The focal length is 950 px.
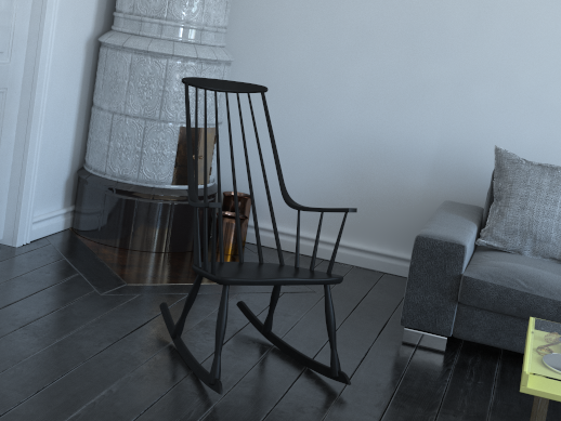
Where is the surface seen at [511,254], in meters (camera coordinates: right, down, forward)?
(1.06, 0.20, 4.36)

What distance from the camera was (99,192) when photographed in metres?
4.95

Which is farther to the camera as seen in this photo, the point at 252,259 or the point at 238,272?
the point at 252,259

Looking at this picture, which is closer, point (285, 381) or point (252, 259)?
point (285, 381)

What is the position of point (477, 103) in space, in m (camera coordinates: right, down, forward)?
(1.04, -0.57, 5.01)

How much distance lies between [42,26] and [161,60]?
24.2 inches

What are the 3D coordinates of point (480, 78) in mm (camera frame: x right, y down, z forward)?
(1060, -699, 4989)

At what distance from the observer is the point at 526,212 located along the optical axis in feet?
14.2

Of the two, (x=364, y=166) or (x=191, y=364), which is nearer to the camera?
(x=191, y=364)

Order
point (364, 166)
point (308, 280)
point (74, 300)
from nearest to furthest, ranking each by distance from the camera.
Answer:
point (308, 280), point (74, 300), point (364, 166)

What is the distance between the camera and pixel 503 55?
16.2 ft

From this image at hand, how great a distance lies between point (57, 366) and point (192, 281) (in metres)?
1.27

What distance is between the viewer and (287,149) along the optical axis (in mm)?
5348

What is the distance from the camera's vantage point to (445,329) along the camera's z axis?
4067 mm

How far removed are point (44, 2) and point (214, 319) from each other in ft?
5.59

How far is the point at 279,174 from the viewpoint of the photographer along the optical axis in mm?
3858

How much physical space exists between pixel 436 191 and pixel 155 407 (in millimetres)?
2464

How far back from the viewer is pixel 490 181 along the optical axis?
5.06 m

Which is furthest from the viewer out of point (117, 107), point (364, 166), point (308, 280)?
point (364, 166)

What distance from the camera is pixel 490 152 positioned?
16.5ft

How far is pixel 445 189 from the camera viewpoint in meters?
5.13

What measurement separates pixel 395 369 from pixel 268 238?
176 cm

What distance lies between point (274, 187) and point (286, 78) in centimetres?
62
